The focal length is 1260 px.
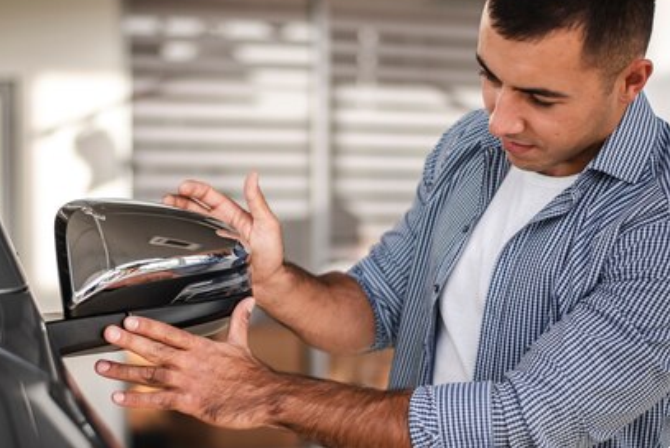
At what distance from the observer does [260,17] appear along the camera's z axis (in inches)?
273

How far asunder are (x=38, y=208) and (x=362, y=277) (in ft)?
15.2

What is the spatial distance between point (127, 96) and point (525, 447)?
5.34 metres

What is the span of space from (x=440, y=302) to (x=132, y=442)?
5.15 m

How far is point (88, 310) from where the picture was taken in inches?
46.5

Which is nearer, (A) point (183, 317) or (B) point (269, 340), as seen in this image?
(A) point (183, 317)

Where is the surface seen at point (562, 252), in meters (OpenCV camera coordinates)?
(0.30, 0.04, 1.70)

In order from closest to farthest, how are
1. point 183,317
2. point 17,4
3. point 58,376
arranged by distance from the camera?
1. point 58,376
2. point 183,317
3. point 17,4

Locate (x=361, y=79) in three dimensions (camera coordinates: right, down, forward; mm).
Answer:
(148, -814, 7177)

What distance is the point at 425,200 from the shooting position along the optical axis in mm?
2091

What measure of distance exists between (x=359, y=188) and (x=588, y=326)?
5.68m

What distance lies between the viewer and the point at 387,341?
7.11ft

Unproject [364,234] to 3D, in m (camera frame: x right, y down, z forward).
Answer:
(0.17, 0.06, 7.29)

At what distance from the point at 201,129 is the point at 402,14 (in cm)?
136

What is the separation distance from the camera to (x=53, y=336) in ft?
3.76

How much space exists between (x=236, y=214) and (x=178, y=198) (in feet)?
0.29

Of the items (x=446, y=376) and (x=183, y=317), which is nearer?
(x=183, y=317)

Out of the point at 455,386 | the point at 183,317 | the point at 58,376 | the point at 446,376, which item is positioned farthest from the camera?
the point at 446,376

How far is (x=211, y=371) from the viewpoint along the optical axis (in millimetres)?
1430

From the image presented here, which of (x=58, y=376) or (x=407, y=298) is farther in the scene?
(x=407, y=298)

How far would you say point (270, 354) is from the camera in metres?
7.04

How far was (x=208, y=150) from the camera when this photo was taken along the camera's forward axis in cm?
688

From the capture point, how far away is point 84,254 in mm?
1153
